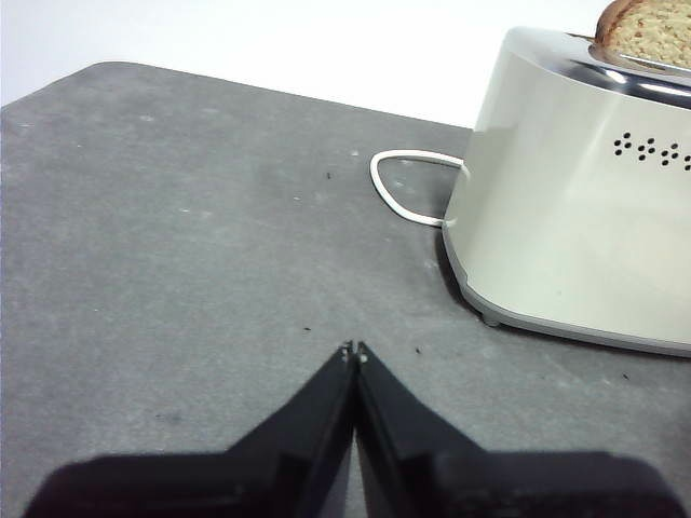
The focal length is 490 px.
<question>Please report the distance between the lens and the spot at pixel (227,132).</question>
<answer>~57.2 centimeters</answer>
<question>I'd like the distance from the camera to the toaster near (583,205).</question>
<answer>~28.4 centimeters</answer>
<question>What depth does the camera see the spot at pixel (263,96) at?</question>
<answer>~70.9 centimeters</answer>
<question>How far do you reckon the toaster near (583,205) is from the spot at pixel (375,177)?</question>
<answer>~27.4 centimeters</answer>
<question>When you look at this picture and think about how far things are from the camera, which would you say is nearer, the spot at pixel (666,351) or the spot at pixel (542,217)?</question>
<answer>the spot at pixel (542,217)</answer>
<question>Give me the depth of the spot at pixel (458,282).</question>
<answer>~36.3 centimeters</answer>
